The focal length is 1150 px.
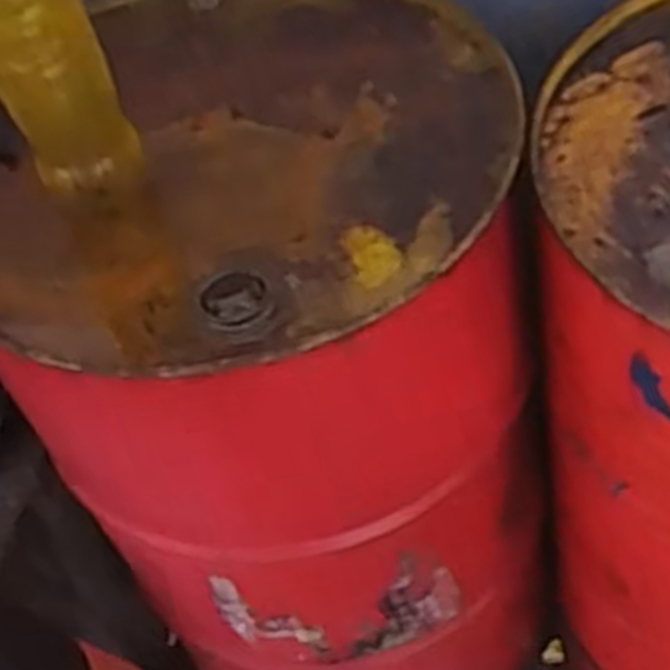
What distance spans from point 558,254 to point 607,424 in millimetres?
176

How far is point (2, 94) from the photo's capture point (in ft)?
3.300

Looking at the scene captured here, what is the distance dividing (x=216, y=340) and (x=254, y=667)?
54.4 centimetres

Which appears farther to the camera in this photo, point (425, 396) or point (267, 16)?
point (267, 16)

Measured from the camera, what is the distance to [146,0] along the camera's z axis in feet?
4.224

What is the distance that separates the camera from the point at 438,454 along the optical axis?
41.50 inches

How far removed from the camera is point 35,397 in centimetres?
106.6

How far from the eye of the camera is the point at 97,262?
1.073 m

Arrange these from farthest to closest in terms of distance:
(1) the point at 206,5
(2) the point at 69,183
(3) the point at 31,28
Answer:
(1) the point at 206,5 → (2) the point at 69,183 → (3) the point at 31,28

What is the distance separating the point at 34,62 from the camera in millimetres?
973

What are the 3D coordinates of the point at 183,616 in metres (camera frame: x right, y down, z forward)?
(-0.172, 0.321, 1.318)

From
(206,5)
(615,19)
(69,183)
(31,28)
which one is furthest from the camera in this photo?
(206,5)

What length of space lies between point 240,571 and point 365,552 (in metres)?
0.133

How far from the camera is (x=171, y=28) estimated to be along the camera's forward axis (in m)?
1.285

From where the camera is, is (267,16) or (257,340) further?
(267,16)

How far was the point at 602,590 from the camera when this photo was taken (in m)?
1.276

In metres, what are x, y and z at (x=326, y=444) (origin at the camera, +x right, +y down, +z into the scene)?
(-0.007, 0.097, 1.025)

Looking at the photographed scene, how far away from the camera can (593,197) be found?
3.322 ft

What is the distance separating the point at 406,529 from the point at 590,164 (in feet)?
1.293

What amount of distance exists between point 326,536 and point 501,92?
459mm

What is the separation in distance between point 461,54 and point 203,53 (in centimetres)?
27.6

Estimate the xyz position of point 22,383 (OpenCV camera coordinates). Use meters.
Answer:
(-0.268, 0.045, 1.051)
